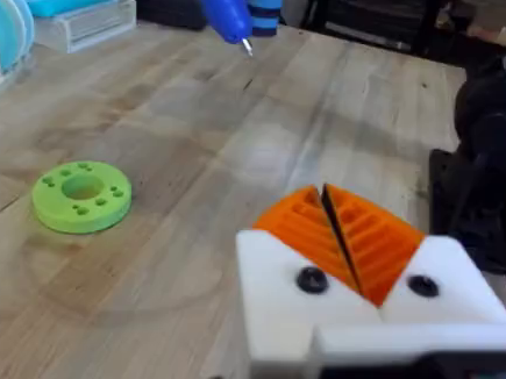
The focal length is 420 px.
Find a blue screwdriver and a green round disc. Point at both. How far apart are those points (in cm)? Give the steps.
Blue screwdriver: pixel (233, 7), depth ~ 41.7 cm
Green round disc: pixel (83, 191), depth ~ 41.2 cm
Difference across the image ~ 23.2 cm
Depth difference = 41.7 - 41.2 = 0.5 cm
Total distance = sqrt(difference across the image**2 + depth difference**2) = sqrt(23.2**2 + 0.5**2) = 23.2 cm
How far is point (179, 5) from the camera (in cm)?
81.4
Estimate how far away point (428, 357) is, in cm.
9.1
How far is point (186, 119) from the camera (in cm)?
56.0
